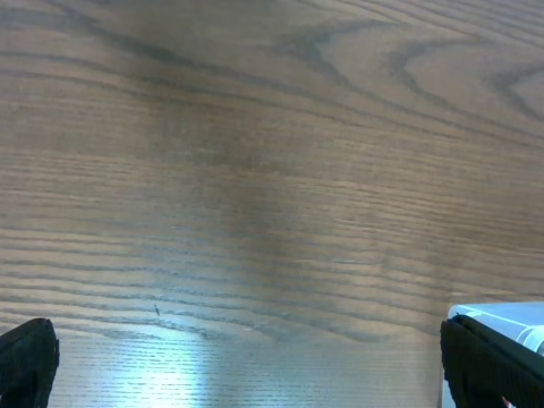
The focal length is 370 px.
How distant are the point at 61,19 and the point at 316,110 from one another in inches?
8.50

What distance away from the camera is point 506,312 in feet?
1.151

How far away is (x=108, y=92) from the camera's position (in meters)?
0.287

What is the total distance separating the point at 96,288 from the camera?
0.286 m

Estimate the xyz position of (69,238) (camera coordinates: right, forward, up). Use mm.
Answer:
(-158, 282, -27)

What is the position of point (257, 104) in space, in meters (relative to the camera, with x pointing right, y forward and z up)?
(-0.012, 0.312, 0.084)

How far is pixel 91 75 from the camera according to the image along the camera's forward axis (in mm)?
285

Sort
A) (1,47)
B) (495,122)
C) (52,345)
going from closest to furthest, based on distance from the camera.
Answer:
(52,345) → (1,47) → (495,122)

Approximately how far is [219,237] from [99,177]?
0.348 ft

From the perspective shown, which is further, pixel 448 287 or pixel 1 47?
pixel 448 287

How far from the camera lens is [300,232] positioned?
1.048ft

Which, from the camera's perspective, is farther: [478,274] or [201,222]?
[478,274]

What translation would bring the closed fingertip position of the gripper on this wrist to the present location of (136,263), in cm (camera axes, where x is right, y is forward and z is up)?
(-10.6, 19.7, -1.4)

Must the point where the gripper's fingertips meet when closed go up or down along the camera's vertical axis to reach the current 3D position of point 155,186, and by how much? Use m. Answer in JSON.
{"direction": "up", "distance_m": 0.048}

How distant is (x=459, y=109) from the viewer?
0.351 m

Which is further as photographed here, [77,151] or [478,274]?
[478,274]

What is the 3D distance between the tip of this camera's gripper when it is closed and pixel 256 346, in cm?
23.4

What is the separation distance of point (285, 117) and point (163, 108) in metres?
0.101

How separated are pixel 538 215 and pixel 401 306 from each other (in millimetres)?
171

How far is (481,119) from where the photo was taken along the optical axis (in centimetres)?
35.5

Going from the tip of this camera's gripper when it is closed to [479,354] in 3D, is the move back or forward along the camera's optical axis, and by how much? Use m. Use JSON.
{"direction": "back", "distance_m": 0.019}

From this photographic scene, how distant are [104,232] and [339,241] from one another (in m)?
0.196

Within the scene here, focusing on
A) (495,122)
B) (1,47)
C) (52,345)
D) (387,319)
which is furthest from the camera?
(495,122)

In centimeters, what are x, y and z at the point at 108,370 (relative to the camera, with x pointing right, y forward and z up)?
(-13.0, 28.8, -13.2)

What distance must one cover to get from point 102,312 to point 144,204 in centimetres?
9.1

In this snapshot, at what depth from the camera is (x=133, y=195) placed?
0.291m

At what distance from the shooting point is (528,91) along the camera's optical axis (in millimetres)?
366
